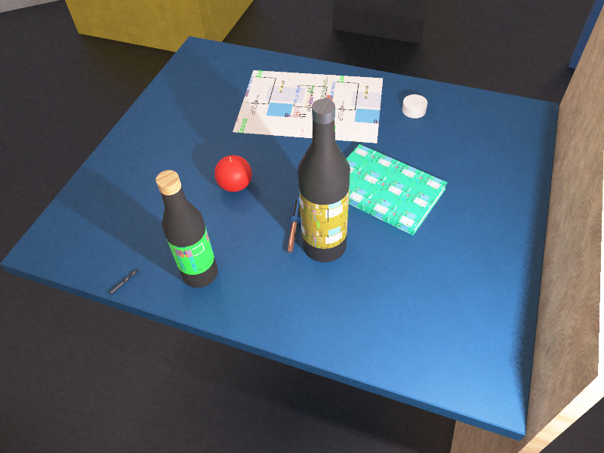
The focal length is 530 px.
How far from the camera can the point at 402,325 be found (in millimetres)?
816

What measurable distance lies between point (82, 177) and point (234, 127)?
0.315 meters

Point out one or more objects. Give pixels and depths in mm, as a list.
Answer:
- bottle (186, 233): 760 mm
- screwdriver (294, 223): 928 mm
- cap (414, 106): 1094 mm

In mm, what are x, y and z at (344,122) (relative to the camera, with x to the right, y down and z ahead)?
(89, -216, 1103)

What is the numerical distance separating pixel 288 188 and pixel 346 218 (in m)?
0.199

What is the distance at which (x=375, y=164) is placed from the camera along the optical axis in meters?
1.001

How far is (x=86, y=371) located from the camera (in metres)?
1.586

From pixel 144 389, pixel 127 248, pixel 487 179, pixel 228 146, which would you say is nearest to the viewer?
pixel 127 248

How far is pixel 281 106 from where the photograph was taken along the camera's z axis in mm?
1141

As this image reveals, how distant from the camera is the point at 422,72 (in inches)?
94.70

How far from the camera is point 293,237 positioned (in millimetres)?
910

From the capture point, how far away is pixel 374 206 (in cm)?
93.9

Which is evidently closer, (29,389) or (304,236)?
(304,236)

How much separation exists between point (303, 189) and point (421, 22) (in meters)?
1.974

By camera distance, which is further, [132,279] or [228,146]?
[228,146]

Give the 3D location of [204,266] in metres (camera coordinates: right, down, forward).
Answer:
(-0.153, 0.064, 0.836)

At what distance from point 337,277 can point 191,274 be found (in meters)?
0.236

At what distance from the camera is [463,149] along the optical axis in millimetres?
1043
